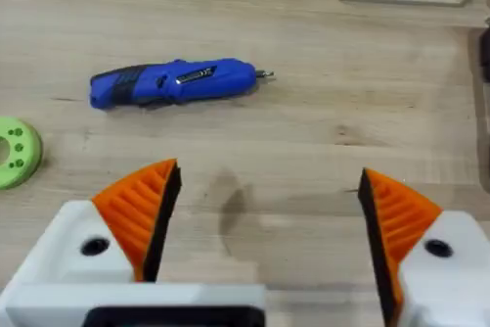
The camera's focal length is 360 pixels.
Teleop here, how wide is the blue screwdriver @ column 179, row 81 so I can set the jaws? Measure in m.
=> ~0.05 metres
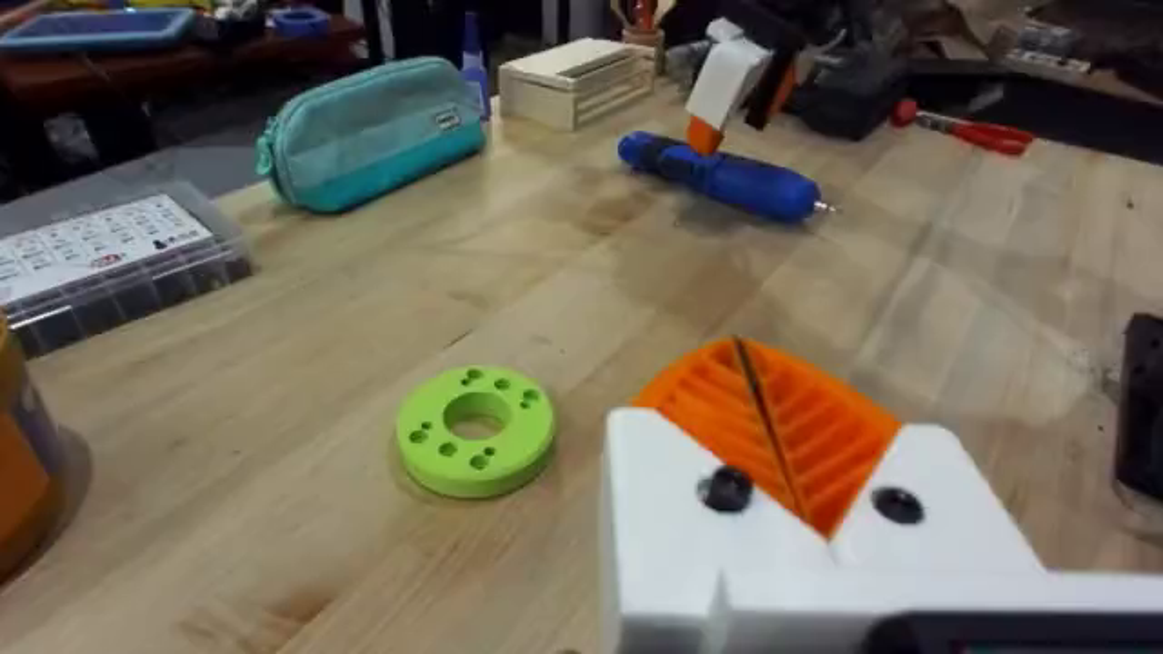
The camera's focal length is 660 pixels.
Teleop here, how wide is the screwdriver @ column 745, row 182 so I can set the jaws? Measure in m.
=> ~0.04 metres
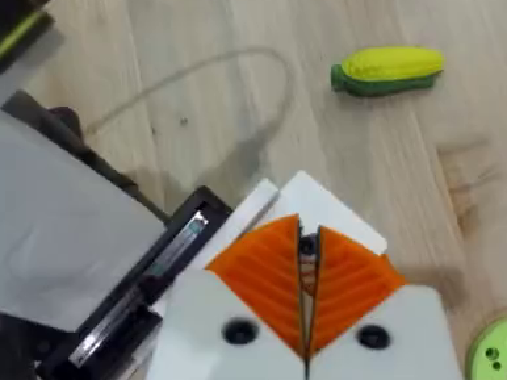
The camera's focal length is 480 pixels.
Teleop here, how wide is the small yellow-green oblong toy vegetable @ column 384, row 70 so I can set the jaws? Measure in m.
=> ~0.04 metres
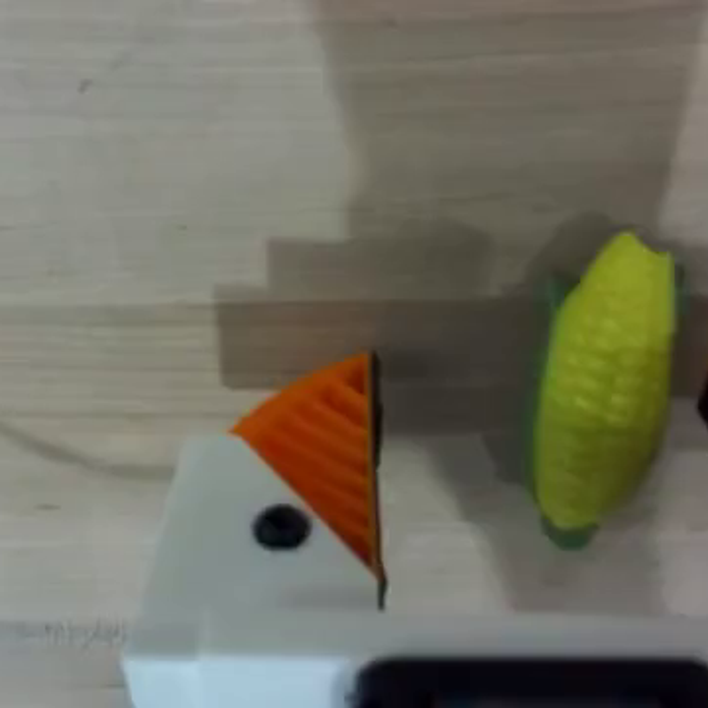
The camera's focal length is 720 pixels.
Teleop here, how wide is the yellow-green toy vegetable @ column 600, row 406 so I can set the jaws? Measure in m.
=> ~0.03 metres
